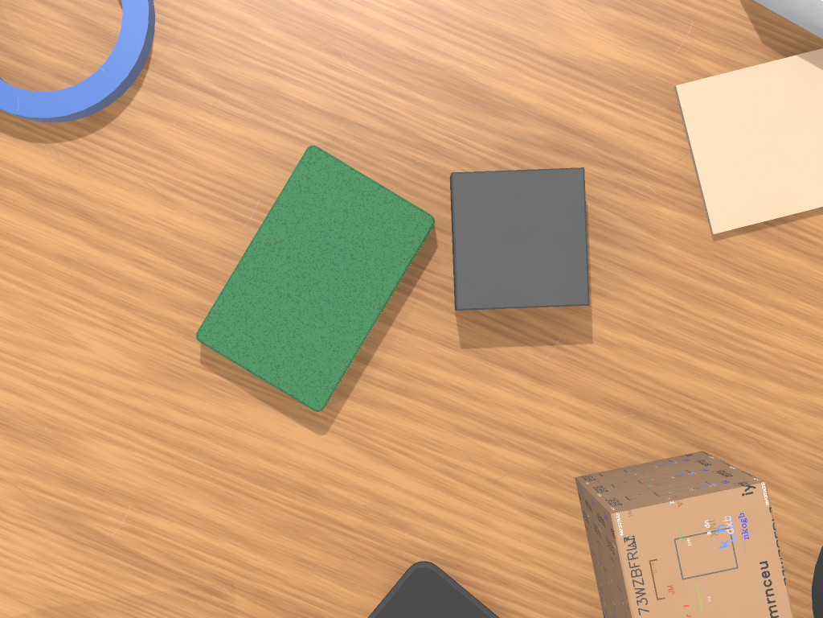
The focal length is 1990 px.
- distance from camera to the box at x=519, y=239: 93.4 centimeters
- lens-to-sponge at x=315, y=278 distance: 94.6 centimeters
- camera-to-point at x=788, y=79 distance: 96.4 centimeters
